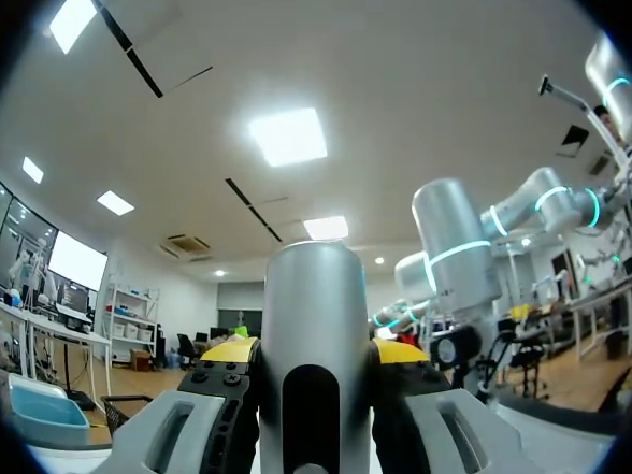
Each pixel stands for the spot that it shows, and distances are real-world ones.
As the crow flies, the point at x=173, y=152 to the point at x=363, y=57 is 201 cm.
As the crow flies, the point at x=450, y=73 to the point at x=140, y=340 is 585 cm.
The range from the camera to the point at x=201, y=301 is 528 cm.
The depth offset of the point at x=173, y=152 relative to the point at x=363, y=57 is 67 cm.
In this image, the depth of the point at x=258, y=162 is roughly 226 cm.
The distance from the camera to the point at x=365, y=256 comes out to 455 cm.
The z-distance from the camera to the point at x=450, y=73 is 126 cm.
From where the picture was taken, the point at x=140, y=340 is about 306 cm away.
